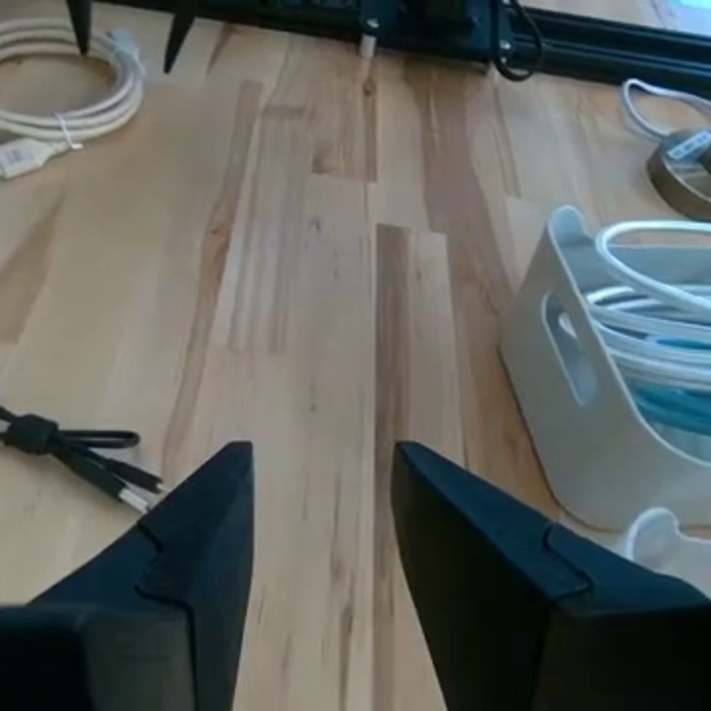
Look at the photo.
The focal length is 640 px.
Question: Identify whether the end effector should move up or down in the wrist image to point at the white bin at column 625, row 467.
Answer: down

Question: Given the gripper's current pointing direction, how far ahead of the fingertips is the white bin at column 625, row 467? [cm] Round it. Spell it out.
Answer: thirteen centimetres

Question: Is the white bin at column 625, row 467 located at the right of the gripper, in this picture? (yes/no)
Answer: yes

